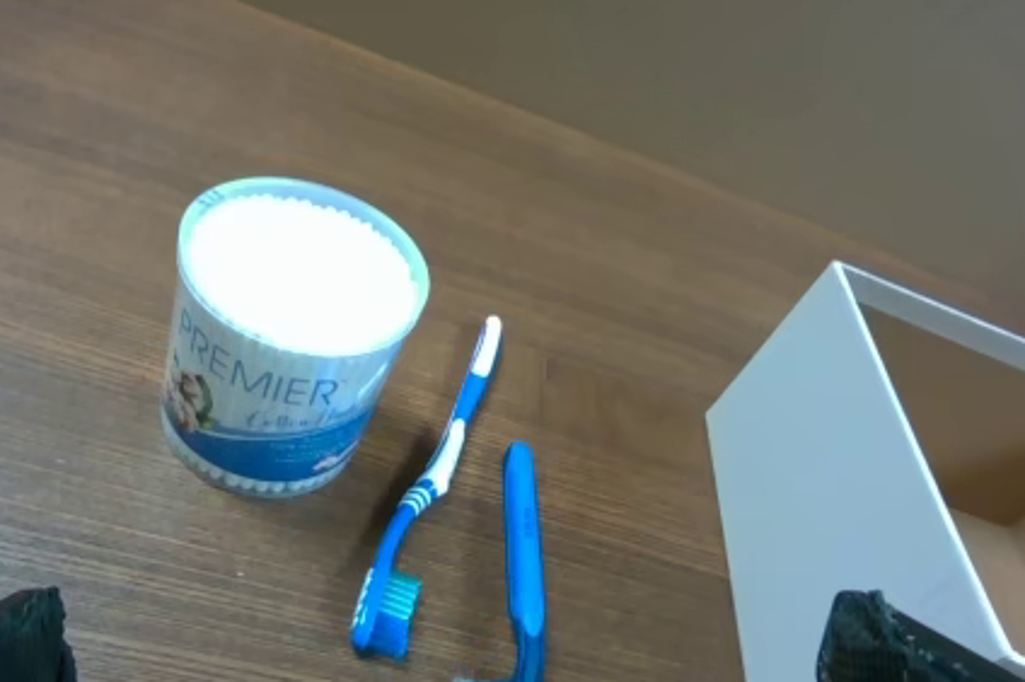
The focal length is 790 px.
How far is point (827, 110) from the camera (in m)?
0.574
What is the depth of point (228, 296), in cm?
22.5
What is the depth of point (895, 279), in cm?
61.2
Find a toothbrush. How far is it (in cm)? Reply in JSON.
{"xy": [390, 591], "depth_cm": 25.4}
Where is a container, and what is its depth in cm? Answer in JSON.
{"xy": [267, 402], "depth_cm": 23.9}
